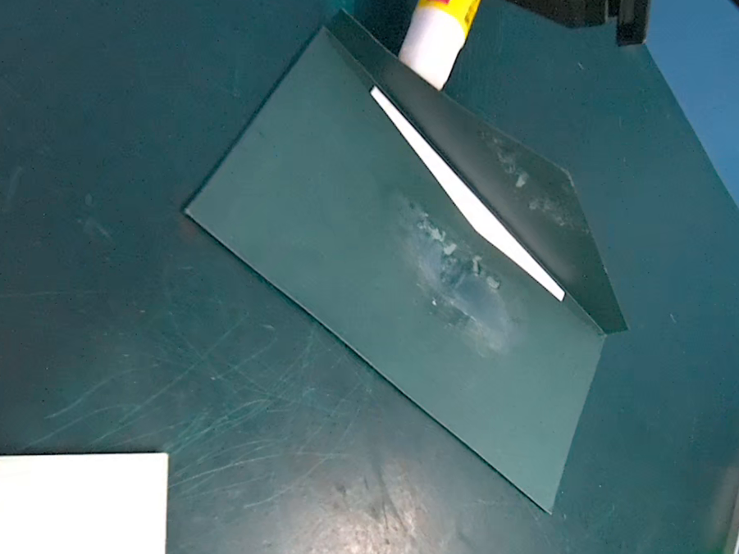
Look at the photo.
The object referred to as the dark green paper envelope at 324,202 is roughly 22 centimetres long.
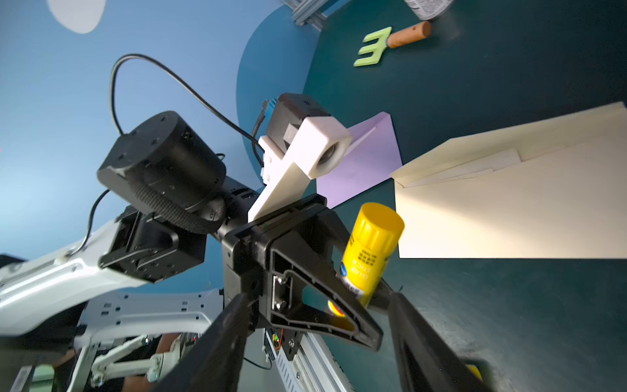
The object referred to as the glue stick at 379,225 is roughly 5 centimetres long.
